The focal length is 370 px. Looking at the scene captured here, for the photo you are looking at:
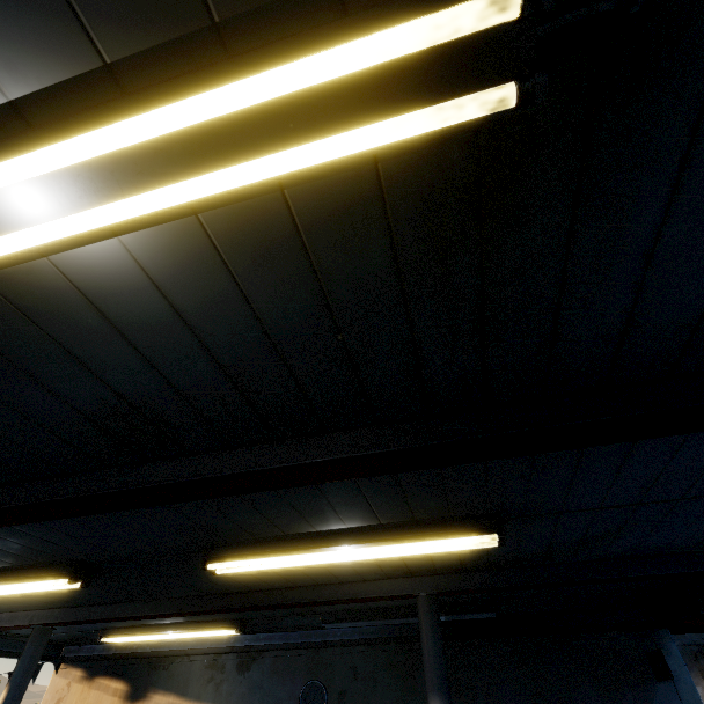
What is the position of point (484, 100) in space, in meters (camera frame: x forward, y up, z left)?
(0.92, 0.62, -0.33)

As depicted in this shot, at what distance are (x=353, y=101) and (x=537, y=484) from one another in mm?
3011

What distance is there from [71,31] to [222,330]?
41.7 inches

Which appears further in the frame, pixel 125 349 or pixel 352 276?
pixel 125 349

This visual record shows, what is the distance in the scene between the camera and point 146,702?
8.06 metres

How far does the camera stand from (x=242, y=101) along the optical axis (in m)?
0.93

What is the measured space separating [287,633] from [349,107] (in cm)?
990

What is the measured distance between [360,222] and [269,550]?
11.5 ft

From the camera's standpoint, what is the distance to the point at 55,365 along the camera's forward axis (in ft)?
6.26

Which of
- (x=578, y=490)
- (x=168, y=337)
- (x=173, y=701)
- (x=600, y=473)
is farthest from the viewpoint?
(x=173, y=701)

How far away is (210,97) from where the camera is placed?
3.03 ft

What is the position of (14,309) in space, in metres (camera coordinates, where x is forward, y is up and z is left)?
(1.65, 0.18, 1.47)

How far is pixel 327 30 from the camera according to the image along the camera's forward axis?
0.90 m

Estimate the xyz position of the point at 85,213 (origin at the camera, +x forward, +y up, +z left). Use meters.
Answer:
(1.14, 0.42, 0.80)

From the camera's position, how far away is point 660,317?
1701mm

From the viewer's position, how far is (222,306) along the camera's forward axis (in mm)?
1643

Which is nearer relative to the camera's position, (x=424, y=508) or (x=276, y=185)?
(x=276, y=185)

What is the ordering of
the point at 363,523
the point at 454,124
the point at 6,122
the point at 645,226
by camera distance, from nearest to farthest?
the point at 454,124, the point at 6,122, the point at 645,226, the point at 363,523

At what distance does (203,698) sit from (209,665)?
0.55 m

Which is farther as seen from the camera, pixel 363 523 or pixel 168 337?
pixel 363 523

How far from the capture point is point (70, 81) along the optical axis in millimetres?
1072

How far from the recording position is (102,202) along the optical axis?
3.92 ft

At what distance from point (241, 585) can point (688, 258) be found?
5.89 metres
